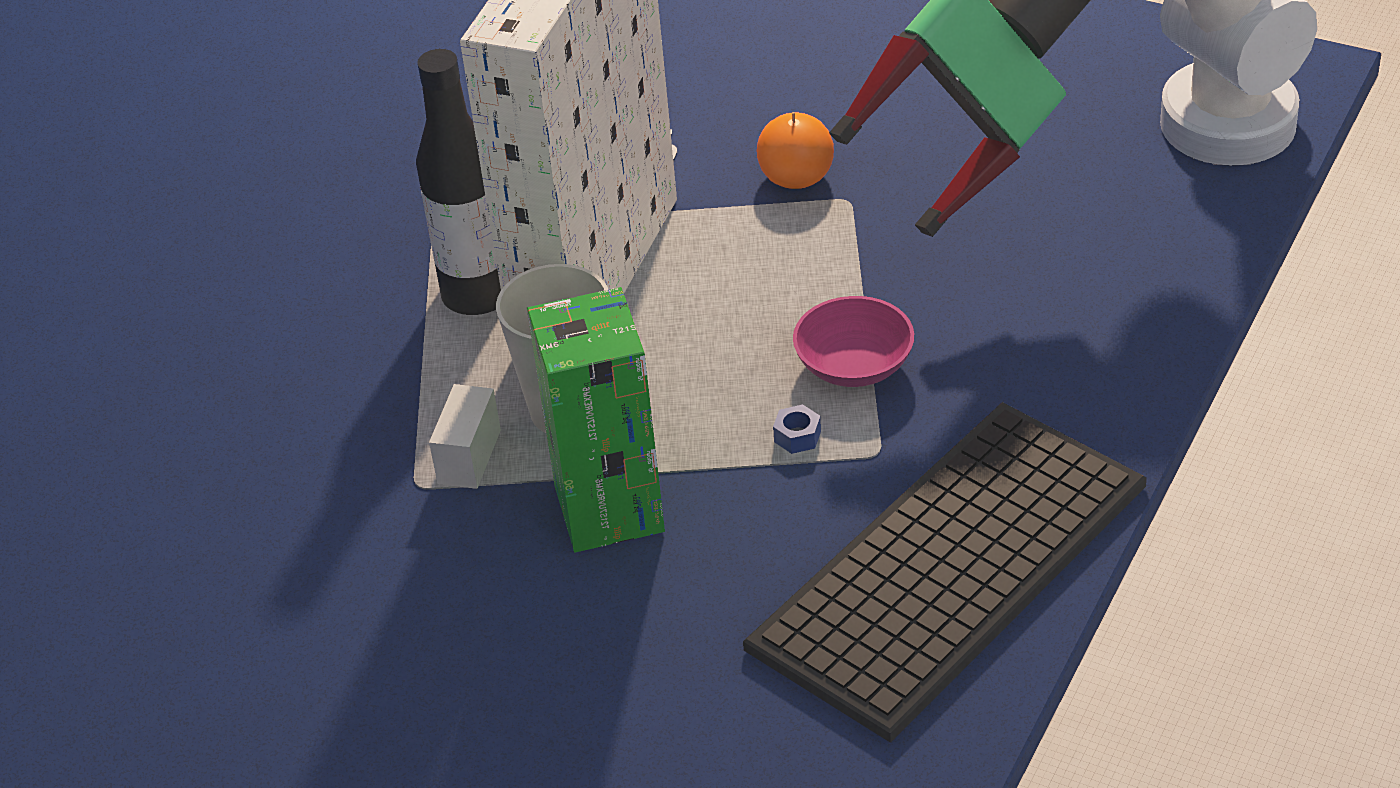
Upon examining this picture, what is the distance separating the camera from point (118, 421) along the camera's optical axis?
6.321ft

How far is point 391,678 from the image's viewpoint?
171.7 centimetres

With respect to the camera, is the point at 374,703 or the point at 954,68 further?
the point at 954,68

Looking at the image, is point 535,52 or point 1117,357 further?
point 1117,357

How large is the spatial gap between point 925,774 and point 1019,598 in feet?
0.518

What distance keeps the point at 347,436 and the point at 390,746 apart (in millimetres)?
311

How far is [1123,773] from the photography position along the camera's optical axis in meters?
2.673

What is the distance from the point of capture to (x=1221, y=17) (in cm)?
196.9

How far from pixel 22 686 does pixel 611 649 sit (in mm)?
418

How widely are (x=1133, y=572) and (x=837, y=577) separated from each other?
1216mm

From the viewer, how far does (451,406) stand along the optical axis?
1846 millimetres

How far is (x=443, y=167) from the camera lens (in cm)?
188.7

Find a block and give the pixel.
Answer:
(465,436)

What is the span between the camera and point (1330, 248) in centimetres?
326.9

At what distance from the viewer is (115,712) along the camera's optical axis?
1712 millimetres

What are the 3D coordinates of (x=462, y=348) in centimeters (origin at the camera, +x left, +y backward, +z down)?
(18.9, -195.8, -3.6)

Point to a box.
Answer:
[597,418]

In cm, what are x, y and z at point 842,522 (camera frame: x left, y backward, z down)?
(-10.4, -179.6, 9.4)
